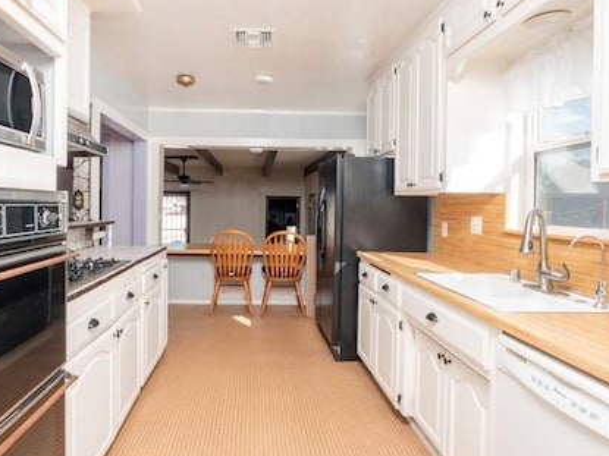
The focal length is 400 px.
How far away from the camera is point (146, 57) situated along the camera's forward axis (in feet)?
9.05

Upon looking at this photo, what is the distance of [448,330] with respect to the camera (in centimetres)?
164

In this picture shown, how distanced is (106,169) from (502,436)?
380 centimetres

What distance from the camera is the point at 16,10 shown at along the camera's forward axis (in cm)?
107

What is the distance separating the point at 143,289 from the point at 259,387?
1.00m

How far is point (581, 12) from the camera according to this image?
158cm

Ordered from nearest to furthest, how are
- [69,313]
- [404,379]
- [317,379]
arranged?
[69,313]
[404,379]
[317,379]

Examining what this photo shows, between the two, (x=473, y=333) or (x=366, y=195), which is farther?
(x=366, y=195)

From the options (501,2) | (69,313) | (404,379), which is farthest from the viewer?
(404,379)

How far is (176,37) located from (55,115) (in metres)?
1.41

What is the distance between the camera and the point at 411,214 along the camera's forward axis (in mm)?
3095

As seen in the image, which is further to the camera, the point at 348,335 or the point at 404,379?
the point at 348,335

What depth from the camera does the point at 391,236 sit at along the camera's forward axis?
308 centimetres

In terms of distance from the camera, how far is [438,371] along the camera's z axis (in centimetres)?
183

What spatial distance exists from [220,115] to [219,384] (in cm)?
274

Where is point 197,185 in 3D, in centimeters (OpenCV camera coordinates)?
(-244, -96, 874)

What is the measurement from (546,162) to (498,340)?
1219mm

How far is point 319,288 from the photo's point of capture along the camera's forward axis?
3.76 metres

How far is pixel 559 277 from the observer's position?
173 cm

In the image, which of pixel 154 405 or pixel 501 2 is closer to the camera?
pixel 501 2

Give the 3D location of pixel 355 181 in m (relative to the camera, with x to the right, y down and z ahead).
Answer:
(0.36, -0.35, 3.02)

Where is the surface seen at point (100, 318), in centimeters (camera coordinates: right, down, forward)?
(-85, 38, 159)

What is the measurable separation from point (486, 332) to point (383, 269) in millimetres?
1101
